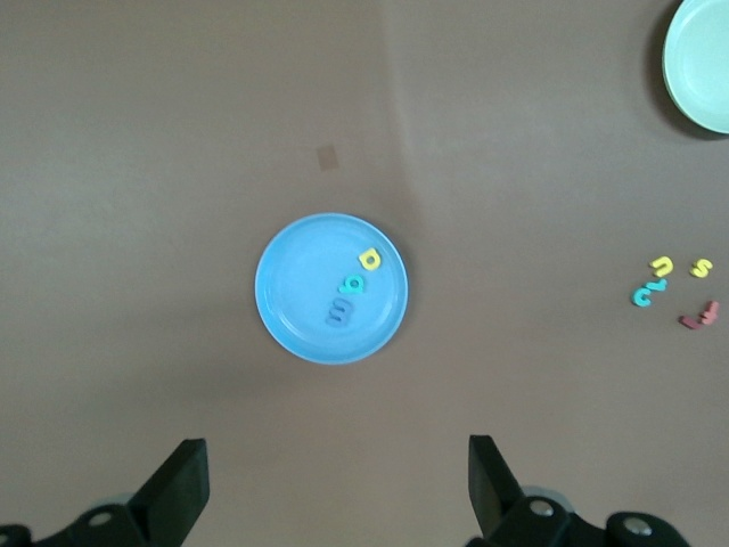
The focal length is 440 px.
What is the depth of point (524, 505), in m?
0.107
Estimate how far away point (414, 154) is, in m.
0.573
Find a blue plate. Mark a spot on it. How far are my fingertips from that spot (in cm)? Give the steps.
Where the fingertips would meet: pixel (340, 445), depth ≈ 16.4 cm
Blue plate: pixel (333, 304), depth ≈ 59.6 cm
Ahead = object depth - fingertip depth = 59.6 - 16.4 = 43.2 cm
Right of the fingertips ≈ -3.7 cm
Down from the fingertips ≈ -2.7 cm
Straight-line distance = √(ahead² + right² + down²) = √(43.2² + (-3.7)² + (-2.7)²) = 43.4 cm
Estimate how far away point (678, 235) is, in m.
0.593
